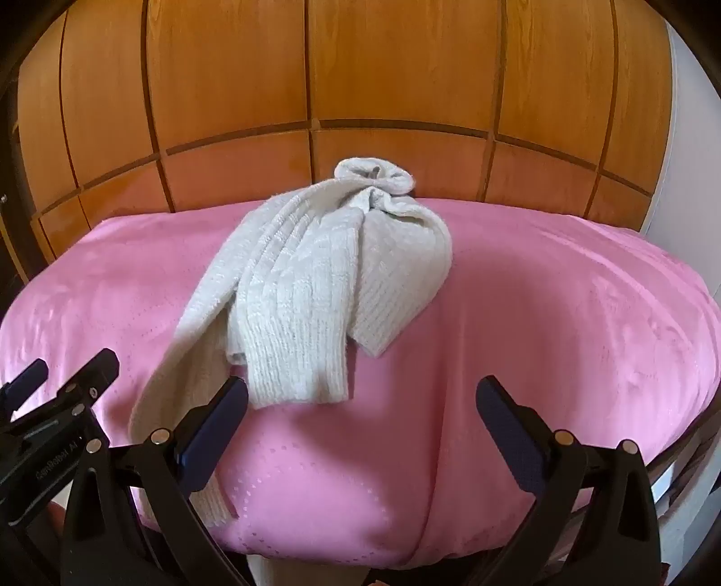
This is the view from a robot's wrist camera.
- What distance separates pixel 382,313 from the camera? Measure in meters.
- About 0.30 m.
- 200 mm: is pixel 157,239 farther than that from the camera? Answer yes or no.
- yes
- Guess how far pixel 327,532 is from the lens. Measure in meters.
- 0.17 m from the camera.
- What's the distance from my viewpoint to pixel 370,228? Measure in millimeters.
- Its depth is about 377 mm.
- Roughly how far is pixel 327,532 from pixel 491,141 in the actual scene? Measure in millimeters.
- Best guess: 706 mm.
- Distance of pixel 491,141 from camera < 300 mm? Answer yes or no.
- no
